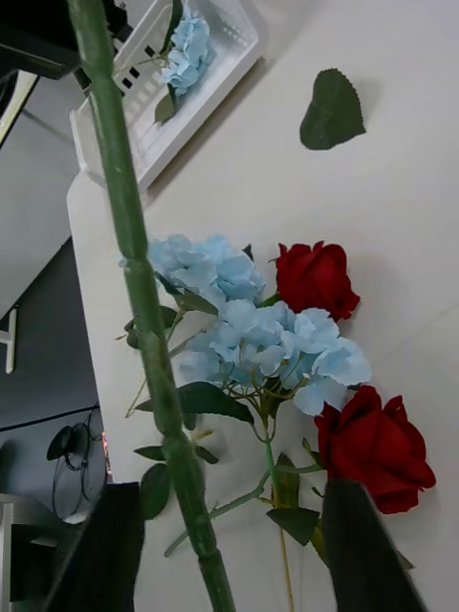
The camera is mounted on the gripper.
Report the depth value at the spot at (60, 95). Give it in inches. Around 79.0in.
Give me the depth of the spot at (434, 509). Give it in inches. Looks like 10.7in.
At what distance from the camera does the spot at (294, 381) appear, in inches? Maybe 11.8in.
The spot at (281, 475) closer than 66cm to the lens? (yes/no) yes
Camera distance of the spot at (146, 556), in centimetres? The camera is 42.7cm from the spot at (146, 556).
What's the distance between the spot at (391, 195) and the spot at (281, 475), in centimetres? Roughly 29.5cm.
